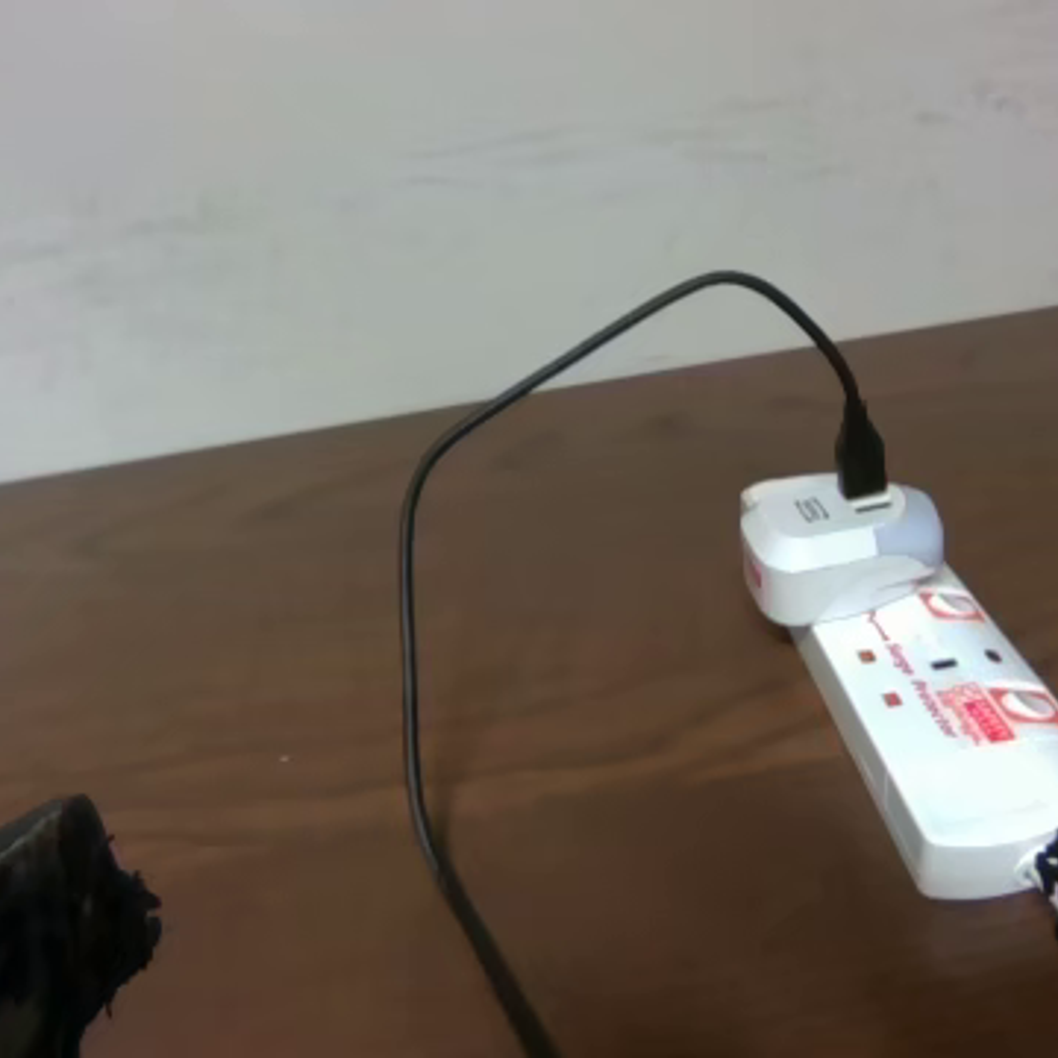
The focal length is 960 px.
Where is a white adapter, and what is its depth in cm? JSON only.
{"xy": [836, 553], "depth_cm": 33.0}
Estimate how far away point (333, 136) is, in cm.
53.1
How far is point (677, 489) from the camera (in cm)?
48.1
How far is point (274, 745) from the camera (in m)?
0.363
